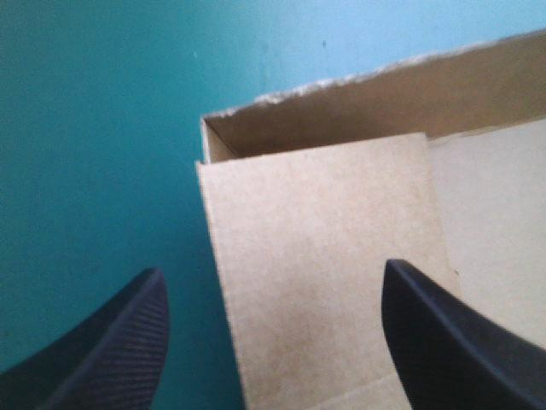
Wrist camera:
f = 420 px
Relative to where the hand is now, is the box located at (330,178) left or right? right
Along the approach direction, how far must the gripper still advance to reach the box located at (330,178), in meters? 0.045m
